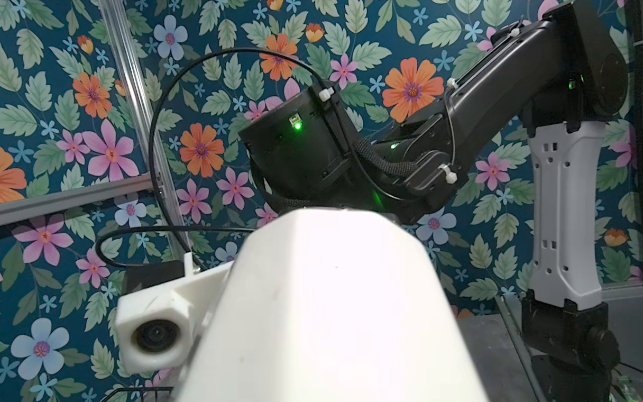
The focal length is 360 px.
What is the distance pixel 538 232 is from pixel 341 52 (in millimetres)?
508

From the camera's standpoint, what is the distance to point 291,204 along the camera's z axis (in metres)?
0.252

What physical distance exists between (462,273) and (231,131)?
23.61 inches

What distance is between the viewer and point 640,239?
2.132 feet

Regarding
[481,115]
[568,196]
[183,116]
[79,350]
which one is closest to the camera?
[481,115]

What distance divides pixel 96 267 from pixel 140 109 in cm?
35.4

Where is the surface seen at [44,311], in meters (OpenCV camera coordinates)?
(-0.465, 0.174, 0.611)

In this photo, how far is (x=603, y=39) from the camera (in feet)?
1.107

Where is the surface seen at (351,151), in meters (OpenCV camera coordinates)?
(0.022, -0.034, 0.259)

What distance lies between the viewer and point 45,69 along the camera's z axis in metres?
0.678

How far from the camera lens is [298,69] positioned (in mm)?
768

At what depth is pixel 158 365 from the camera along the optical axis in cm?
17.7

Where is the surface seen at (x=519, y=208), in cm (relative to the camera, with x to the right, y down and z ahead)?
(40.2, 1.5, 70.1)

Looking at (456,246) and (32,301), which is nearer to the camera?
(32,301)

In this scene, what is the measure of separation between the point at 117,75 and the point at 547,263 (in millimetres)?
908

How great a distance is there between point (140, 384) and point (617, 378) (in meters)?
0.842

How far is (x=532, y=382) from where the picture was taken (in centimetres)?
49.7

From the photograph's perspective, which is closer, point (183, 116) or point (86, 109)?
point (86, 109)

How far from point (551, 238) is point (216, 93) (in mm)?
716

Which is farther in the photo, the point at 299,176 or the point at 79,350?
the point at 79,350

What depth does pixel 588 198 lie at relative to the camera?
378 mm

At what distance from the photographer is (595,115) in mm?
356

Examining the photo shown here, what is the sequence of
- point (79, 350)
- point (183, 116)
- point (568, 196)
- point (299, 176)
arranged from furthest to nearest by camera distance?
point (183, 116), point (79, 350), point (568, 196), point (299, 176)
